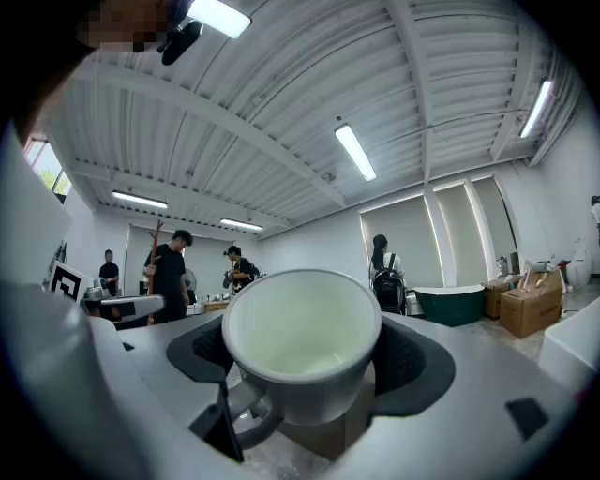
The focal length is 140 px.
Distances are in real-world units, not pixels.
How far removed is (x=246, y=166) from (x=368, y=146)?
2.229 m

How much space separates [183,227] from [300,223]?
4156 mm

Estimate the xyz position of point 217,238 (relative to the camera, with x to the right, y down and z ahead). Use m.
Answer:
(-3.258, -0.077, 4.988)

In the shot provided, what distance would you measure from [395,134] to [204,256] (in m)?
6.331

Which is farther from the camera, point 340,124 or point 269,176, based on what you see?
point 269,176

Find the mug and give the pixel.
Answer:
(302, 342)

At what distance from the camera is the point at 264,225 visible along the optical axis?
17.599ft

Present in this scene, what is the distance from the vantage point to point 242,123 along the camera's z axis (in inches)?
57.94

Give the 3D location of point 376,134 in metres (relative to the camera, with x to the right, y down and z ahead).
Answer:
(1.197, -1.700, 1.796)

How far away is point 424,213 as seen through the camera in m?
2.741

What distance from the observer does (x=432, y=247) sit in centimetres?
256.0

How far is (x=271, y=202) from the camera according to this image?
3.695m

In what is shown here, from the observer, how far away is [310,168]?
8.393 feet

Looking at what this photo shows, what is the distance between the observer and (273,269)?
5630mm

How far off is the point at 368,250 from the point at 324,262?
133.5cm

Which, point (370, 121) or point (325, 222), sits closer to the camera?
point (370, 121)

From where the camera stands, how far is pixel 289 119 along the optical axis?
157.6 centimetres

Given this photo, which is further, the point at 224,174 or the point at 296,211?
the point at 296,211
